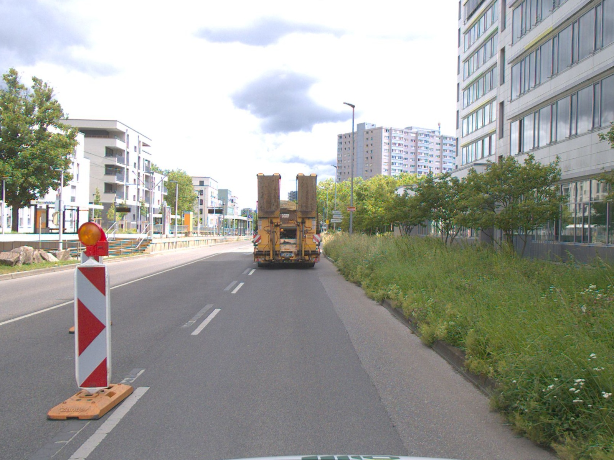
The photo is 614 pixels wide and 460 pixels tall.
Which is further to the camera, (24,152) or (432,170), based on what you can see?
(24,152)

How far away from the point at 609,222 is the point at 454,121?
54137mm

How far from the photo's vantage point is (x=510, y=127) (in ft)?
124

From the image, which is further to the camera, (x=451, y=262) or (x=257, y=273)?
(x=257, y=273)

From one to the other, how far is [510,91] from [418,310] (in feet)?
105

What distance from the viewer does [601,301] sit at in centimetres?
672

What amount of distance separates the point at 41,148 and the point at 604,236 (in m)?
43.9

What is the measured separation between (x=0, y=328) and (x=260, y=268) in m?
15.5

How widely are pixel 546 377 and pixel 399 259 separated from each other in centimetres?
1112

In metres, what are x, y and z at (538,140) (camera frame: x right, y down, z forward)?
(12.57, -4.61, 33.33)

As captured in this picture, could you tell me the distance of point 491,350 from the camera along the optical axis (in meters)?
6.28

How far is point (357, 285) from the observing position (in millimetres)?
17108

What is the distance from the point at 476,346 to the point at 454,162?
73.9m

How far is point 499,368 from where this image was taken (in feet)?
18.2

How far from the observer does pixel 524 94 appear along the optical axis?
35.5 meters

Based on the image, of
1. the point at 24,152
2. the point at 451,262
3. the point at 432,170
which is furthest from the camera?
the point at 24,152

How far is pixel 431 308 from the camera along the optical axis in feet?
30.5

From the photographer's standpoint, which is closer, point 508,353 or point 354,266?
point 508,353

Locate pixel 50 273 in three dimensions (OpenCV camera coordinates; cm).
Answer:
(-890, 144, 2164)

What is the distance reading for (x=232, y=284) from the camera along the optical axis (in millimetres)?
17734

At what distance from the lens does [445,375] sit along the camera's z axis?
21.5 ft

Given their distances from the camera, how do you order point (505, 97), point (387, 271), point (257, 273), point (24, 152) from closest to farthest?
point (387, 271), point (257, 273), point (505, 97), point (24, 152)

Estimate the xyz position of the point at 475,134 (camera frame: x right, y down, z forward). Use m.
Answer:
(19.02, -10.27, 69.54)
